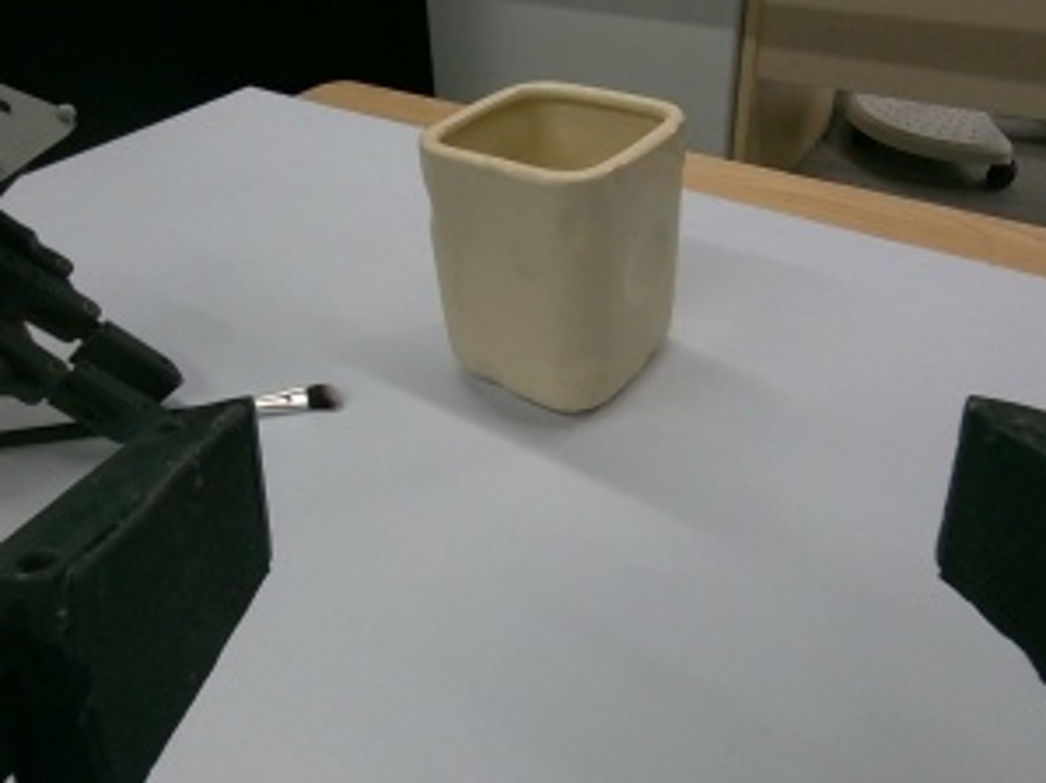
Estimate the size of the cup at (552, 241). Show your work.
True size: about 13.4 cm
Endpoints: (552, 82), (552, 407)
Size in pixels = 407 - 82 = 325 px
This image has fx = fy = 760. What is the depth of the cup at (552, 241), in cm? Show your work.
Depth = focal length * true size / size in pixels = 760 * 13.4 / 325 = 31.3 cm
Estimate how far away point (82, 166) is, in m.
0.560
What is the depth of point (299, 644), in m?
0.240
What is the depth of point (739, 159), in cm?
157.2
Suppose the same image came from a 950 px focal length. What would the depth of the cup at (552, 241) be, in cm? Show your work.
Depth = focal length * true size / size in pixels = 950 * 13.4 / 325 = 39.2 cm
